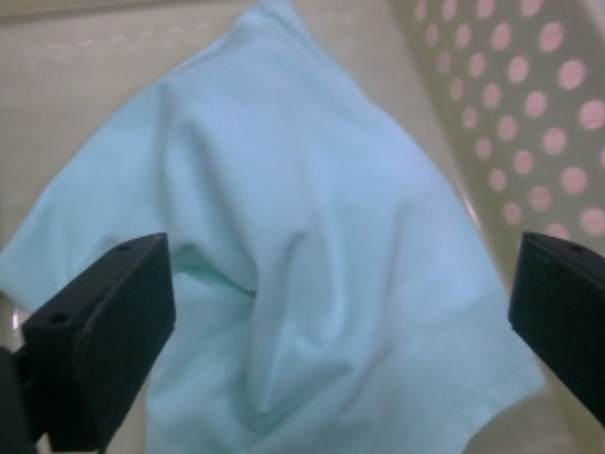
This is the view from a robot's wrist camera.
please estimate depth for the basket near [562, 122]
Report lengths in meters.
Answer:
0.137m
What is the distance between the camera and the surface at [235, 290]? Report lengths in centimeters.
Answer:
13.6cm
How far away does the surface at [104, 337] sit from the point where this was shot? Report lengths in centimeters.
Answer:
6.7cm
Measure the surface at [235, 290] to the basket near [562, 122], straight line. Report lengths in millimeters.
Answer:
123mm
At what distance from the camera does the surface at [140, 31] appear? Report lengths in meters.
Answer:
0.190m
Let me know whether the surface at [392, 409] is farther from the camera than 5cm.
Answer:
yes
